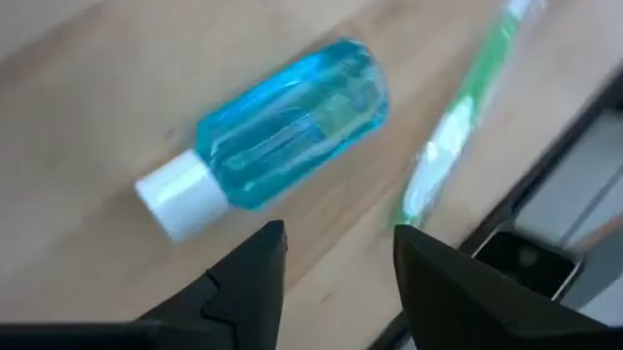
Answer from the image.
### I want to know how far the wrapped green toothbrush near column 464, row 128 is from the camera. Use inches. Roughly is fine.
7

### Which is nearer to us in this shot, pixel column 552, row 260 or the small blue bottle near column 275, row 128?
small blue bottle near column 275, row 128

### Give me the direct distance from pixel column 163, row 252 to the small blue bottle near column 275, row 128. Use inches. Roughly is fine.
2

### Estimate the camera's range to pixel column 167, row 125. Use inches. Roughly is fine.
5

